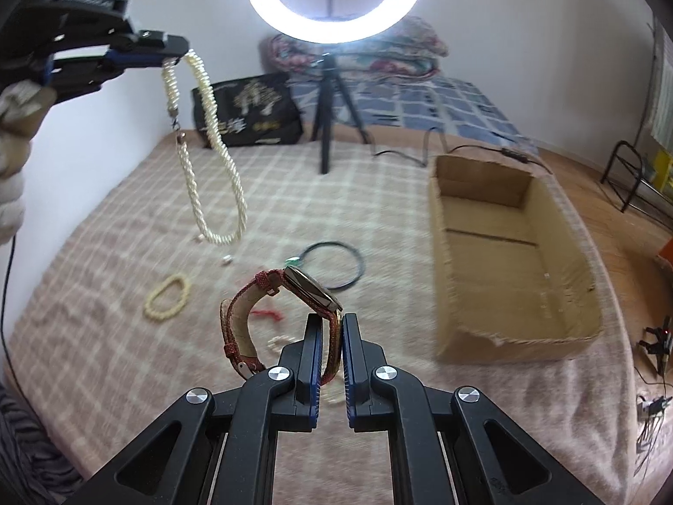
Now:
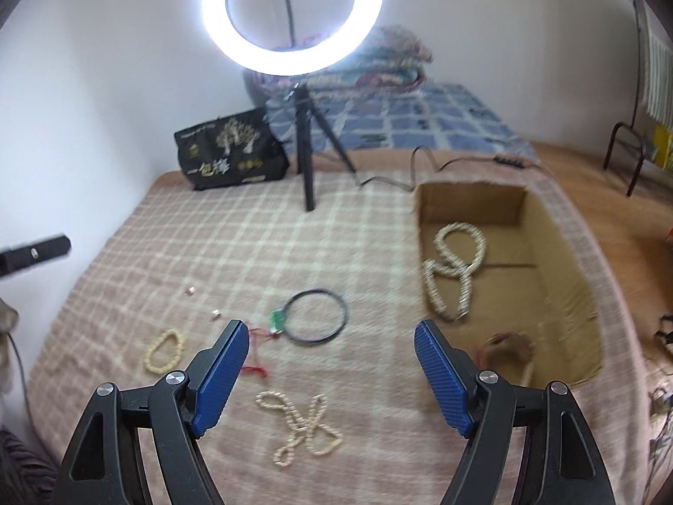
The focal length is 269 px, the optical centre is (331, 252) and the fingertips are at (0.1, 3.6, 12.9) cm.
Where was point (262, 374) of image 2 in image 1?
[275, 319]
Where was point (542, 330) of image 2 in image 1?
[544, 299]
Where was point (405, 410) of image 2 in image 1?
[421, 360]
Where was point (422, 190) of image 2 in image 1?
[437, 162]
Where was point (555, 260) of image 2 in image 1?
[555, 241]
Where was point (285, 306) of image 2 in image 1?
[300, 255]
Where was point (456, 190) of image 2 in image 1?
[470, 166]
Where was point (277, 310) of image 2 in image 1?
[292, 258]
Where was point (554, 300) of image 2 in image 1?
[553, 275]
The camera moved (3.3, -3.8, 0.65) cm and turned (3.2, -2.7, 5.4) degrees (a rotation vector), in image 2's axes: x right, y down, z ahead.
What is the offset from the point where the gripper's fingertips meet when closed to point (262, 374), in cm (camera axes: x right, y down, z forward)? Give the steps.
In image 1: (275, 319)
Lens distortion: too large to triangulate
Estimated depth ≈ 23.6 cm
Right of the camera ≈ -6.7 cm
Down from the camera ≈ 11.9 cm
Offset = (right, down, depth) - fingertips = (-6.7, 11.9, 23.6) - (0.1, 3.6, 12.9) = (-6.8, 8.3, 10.7) cm
Between the fingers? no
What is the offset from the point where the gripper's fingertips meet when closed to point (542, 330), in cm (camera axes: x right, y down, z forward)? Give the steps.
In image 1: (544, 299)
Lens distortion: too large to triangulate
Estimated depth ≈ 20.4 cm
Right of the camera ≈ 21.6 cm
Down from the camera ≈ 8.0 cm
Offset = (right, down, depth) - fingertips = (21.6, 8.0, 20.4) - (0.1, 3.6, 12.9) = (21.5, 4.4, 7.5) cm
Between the fingers? no
